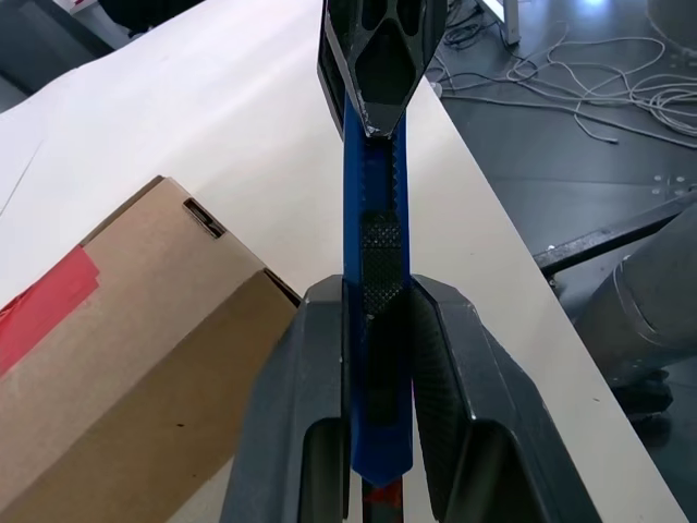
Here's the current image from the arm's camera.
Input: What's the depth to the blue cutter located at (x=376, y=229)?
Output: The camera is 9.4 cm from the blue cutter located at (x=376, y=229).
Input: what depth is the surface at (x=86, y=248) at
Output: Estimated at 15.8 cm.
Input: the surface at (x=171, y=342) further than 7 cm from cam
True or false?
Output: true
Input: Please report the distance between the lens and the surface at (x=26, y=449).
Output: The camera is 11.2 cm from the surface at (x=26, y=449).
